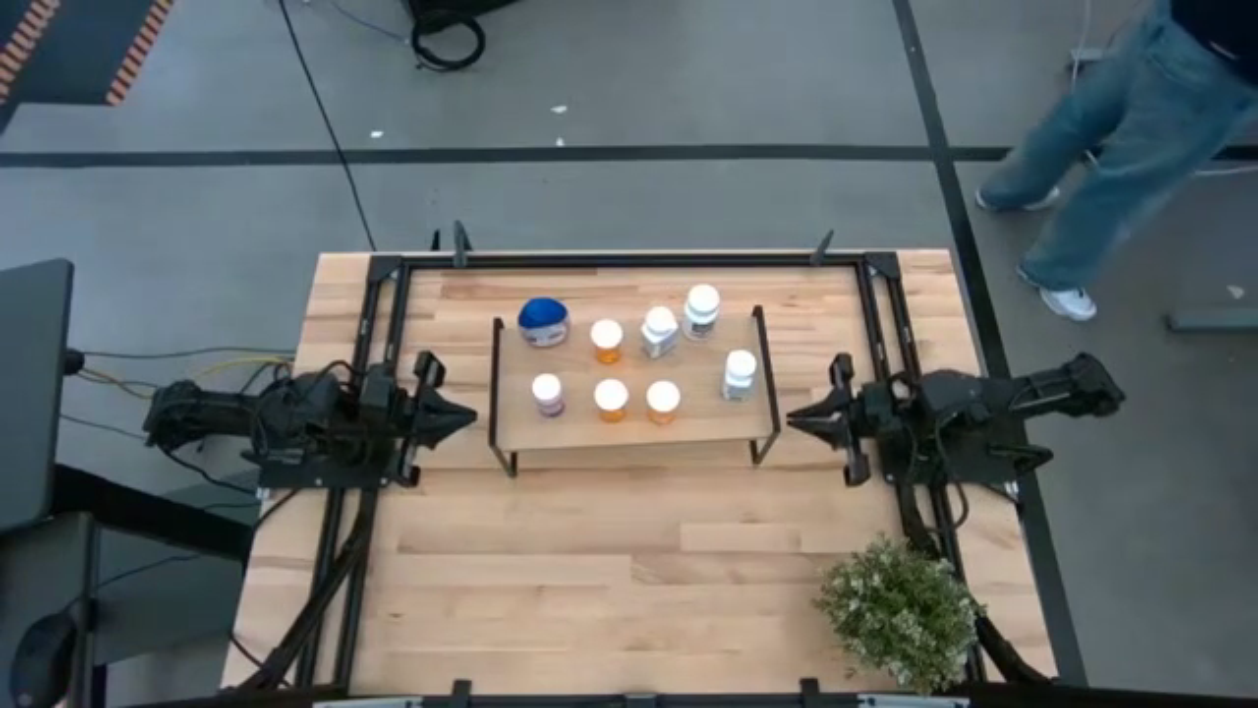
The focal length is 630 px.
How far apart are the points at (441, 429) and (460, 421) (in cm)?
3.4
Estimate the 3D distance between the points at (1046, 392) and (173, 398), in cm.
120.9
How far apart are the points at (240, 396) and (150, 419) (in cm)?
16.2
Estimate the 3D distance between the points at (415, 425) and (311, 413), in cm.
12.3
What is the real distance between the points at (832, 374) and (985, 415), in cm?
20.5
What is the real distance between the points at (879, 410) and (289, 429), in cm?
77.6
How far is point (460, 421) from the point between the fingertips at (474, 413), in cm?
2.0
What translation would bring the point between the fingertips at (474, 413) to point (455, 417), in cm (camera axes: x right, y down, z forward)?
-2.4, 0.4, -0.7
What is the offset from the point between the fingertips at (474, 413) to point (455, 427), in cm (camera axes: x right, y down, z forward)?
-2.7, 1.8, 0.3
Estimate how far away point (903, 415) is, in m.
0.842
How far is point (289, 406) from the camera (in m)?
0.769
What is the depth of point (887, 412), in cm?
78.9
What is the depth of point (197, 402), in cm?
86.5
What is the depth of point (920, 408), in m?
0.806
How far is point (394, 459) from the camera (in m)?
0.774
